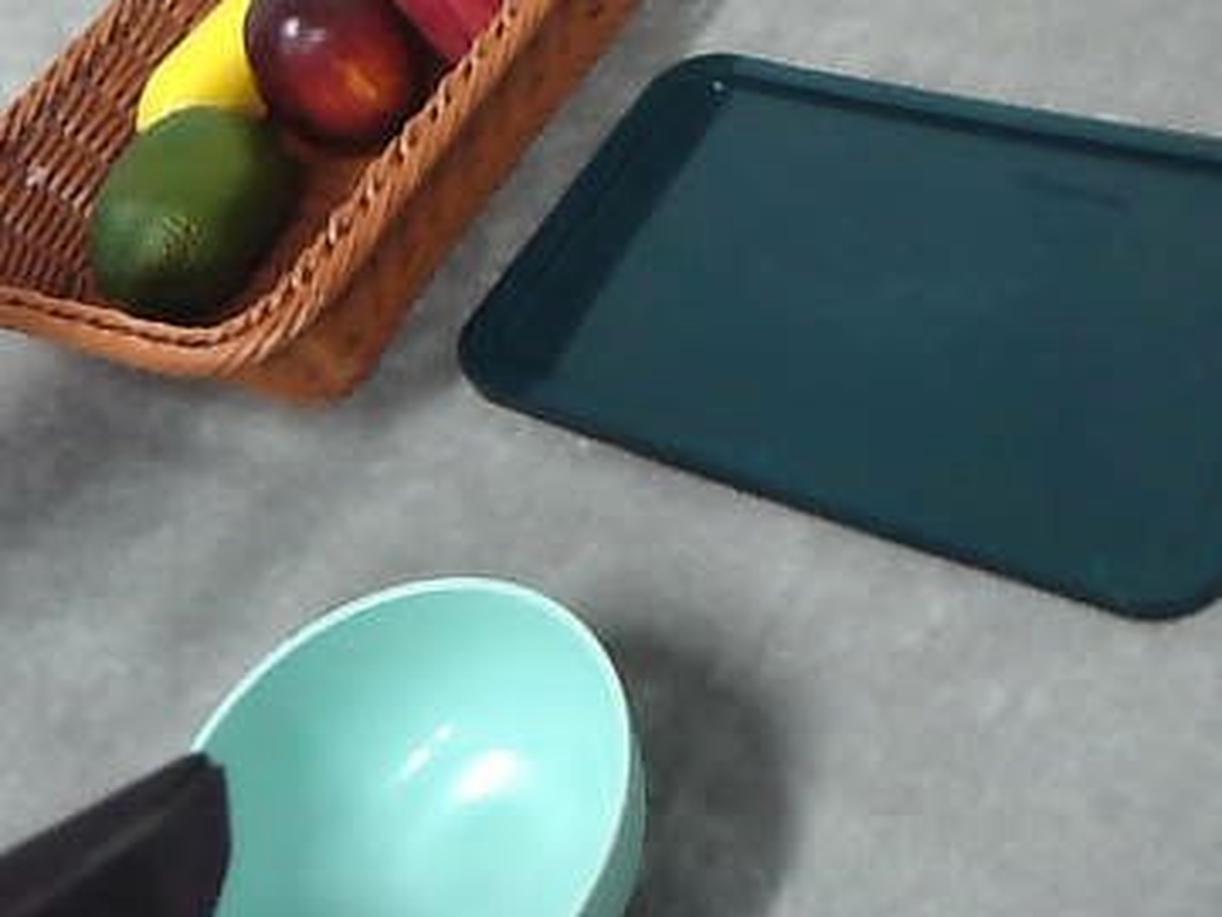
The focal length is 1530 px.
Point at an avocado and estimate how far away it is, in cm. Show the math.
Location: (198, 195)
Edges: (114, 163), (258, 259)
Span in pixels = sqrt((258 - 114)^2 + (259 - 163)^2) = 173 px
Actual span ≈ 5.7 cm
Distance from the camera = focal length * actual span / span in pixels = 1530 * 5.7 / 173 = 50.4 cm
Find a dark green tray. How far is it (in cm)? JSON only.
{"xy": [1013, 341], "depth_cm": 45.2}
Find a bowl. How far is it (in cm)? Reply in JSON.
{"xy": [426, 755], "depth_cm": 40.8}
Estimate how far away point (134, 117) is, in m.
0.597
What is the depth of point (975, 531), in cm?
41.6
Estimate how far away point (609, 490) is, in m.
0.465
